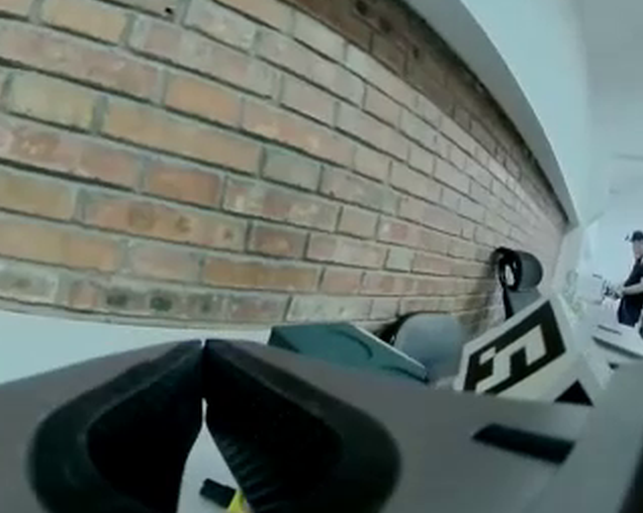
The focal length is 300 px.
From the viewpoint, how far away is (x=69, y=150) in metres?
0.245

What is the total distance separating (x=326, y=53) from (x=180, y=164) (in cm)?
31.5

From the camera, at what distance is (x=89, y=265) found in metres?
0.301

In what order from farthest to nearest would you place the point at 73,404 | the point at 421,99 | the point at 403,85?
the point at 421,99 → the point at 403,85 → the point at 73,404

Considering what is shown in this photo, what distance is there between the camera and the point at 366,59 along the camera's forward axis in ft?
1.700

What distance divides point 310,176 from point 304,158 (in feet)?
0.106

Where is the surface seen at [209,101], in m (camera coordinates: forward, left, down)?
(0.345, 0.136, -0.202)

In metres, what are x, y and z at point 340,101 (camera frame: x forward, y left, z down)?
(0.499, -0.046, -0.259)

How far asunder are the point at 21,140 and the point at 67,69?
101mm

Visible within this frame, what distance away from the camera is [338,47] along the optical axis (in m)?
0.467

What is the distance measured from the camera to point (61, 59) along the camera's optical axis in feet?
0.672

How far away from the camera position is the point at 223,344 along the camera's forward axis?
0.106m

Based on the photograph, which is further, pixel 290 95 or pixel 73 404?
pixel 290 95

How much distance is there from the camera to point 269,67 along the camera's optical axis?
39.0cm

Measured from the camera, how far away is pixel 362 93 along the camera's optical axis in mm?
531

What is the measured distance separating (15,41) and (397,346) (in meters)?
0.843

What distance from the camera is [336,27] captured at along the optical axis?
45.3 cm

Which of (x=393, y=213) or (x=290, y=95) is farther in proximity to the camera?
(x=393, y=213)

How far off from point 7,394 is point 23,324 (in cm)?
32.8

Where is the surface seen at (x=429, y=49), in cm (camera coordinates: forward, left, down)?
(64.9, -28.8, -46.0)

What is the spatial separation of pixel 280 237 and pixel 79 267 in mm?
299

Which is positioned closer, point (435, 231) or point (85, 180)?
point (85, 180)

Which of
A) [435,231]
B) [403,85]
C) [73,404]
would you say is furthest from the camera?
[435,231]
